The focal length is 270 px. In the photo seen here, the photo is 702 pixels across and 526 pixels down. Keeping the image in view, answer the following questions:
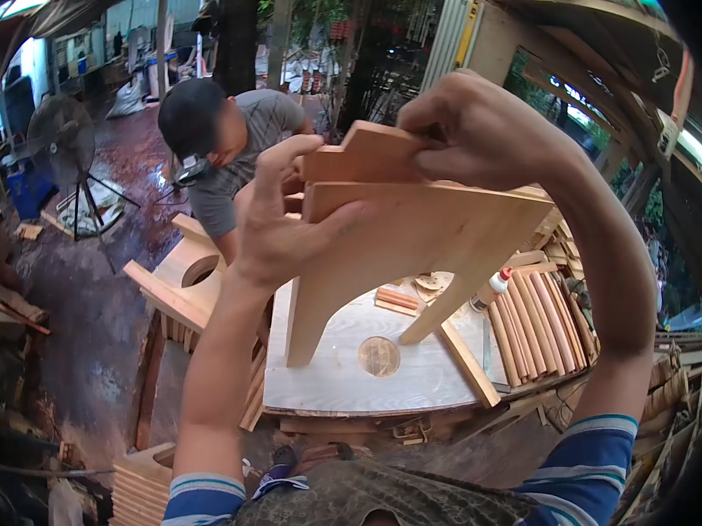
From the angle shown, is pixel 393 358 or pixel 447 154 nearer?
pixel 447 154

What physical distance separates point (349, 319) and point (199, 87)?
0.702 metres

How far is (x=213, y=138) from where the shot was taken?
0.496 meters

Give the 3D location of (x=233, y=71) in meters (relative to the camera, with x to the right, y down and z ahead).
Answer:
(-0.909, -1.537, 1.600)

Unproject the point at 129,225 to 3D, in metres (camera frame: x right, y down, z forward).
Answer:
(-2.017, -0.343, 1.843)

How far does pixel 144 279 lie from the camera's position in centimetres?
78.2

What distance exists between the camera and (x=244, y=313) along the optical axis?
9.11 inches

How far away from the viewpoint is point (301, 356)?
1.807 ft

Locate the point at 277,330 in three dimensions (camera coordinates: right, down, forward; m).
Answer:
(-0.185, 0.172, 0.655)

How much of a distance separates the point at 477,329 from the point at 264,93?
3.368 ft

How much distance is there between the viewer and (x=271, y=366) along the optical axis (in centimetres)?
59.4

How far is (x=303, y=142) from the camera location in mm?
173

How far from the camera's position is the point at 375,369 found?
0.658 meters

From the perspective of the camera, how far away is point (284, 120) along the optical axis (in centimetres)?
76.8

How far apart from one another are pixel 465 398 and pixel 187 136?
0.970 meters

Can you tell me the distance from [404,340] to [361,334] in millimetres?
121

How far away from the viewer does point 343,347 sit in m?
0.682

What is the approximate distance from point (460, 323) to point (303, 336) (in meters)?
0.560

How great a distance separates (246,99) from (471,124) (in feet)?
2.587
